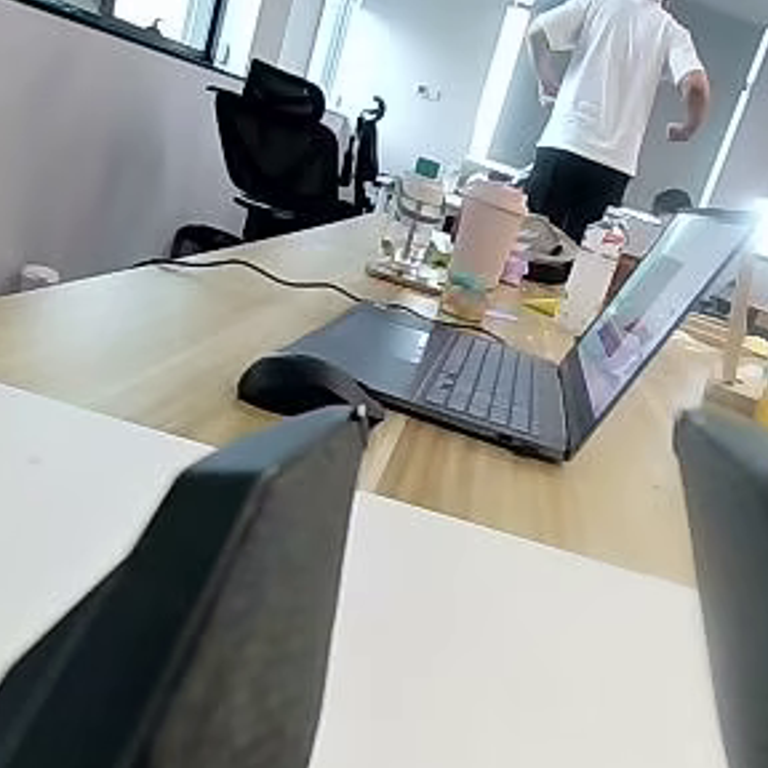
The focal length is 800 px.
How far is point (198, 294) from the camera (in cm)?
66.0
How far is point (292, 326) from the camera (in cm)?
66.0
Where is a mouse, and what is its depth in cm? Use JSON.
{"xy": [281, 385], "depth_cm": 49.8}
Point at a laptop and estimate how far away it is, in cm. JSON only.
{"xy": [465, 388], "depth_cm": 63.9}
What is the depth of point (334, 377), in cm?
51.2
